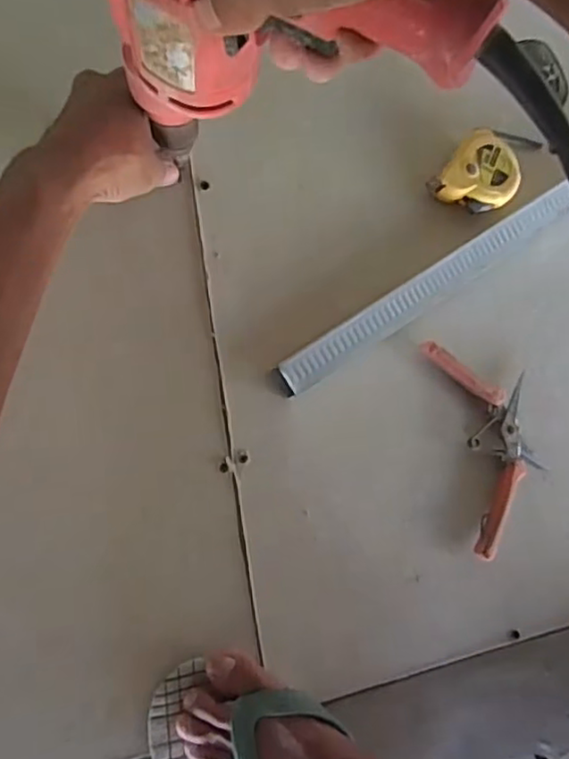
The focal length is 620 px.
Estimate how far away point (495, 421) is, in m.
0.552
